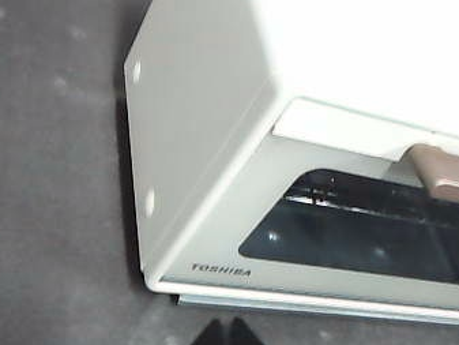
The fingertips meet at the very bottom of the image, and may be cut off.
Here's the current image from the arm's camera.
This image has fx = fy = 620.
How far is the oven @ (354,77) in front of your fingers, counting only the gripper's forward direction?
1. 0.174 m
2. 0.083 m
1
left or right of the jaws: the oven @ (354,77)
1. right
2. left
1
